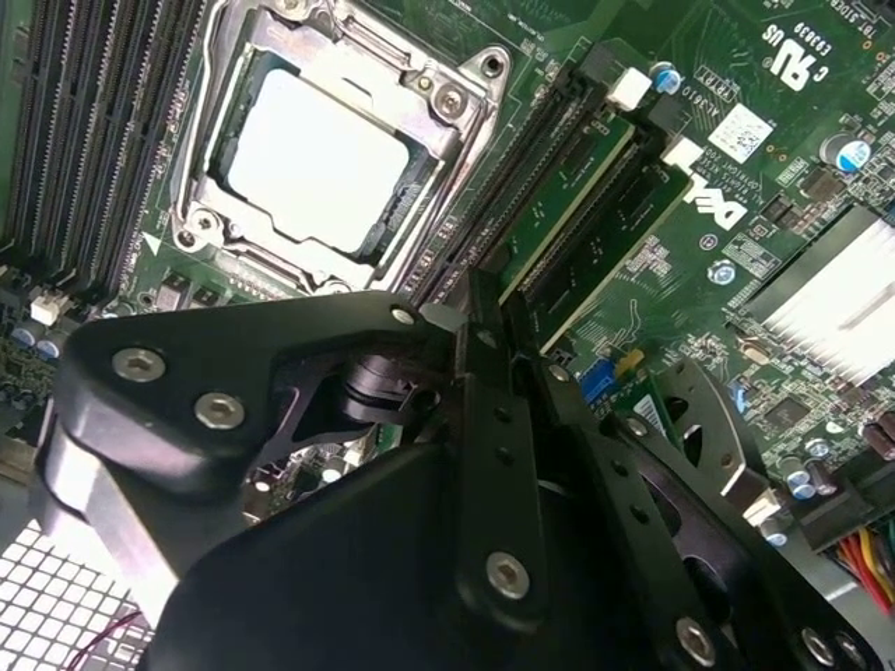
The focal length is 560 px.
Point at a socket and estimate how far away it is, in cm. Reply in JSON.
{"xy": [319, 155], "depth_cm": 15.3}
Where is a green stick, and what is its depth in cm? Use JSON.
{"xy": [567, 190], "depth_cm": 14.8}
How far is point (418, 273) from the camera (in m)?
0.178
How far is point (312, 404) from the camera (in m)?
0.104
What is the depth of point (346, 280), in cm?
17.6
